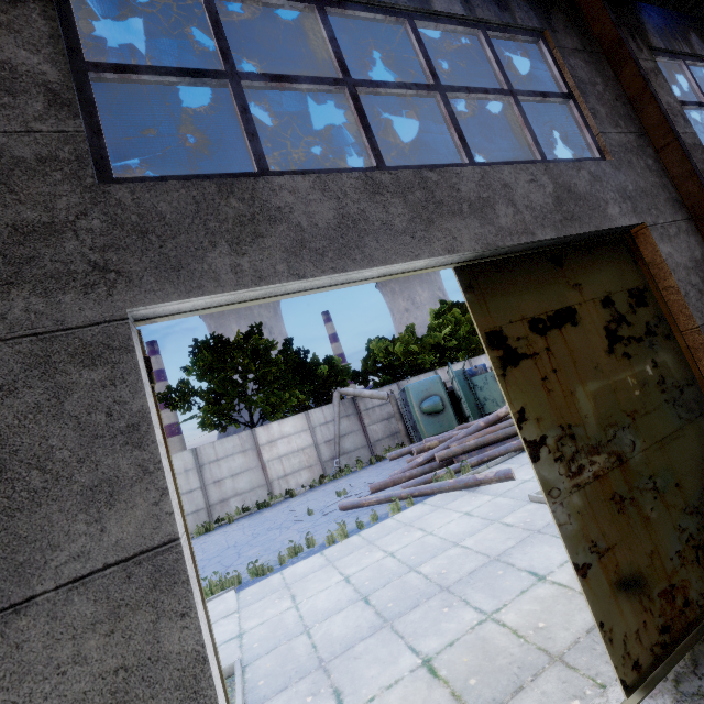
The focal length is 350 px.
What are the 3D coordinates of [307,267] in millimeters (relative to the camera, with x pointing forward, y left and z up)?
(2662, 337, 636)

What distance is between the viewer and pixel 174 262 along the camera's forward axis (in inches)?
92.6

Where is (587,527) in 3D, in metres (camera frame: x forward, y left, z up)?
(3.13, -2.10, -1.56)

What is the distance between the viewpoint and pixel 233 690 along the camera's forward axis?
468cm

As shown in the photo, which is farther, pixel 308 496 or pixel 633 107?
pixel 308 496

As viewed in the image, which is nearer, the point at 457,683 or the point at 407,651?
the point at 457,683

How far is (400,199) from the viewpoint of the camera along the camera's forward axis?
10.3 ft

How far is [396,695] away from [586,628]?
215cm

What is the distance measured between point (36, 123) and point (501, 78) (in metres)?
4.72

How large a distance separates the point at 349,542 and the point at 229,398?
1678cm

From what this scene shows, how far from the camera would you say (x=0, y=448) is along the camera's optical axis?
1.82 meters

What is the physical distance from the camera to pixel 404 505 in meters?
10.0

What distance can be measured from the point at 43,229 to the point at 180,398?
20.5m

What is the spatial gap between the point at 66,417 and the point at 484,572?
5.87 meters

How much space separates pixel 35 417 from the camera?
1.90 metres

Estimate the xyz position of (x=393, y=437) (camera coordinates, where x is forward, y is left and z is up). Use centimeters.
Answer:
(2047, -240, -496)

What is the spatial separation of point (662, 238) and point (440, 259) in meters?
3.31

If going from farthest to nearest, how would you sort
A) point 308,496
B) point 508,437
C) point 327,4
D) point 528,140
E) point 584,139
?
point 308,496
point 508,437
point 584,139
point 528,140
point 327,4

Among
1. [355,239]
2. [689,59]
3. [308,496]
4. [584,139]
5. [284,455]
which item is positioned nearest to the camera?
[355,239]

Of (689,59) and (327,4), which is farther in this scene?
(689,59)

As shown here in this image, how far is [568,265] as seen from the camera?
13.0 ft

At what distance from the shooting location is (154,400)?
7.70ft

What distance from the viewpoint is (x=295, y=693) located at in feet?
14.0
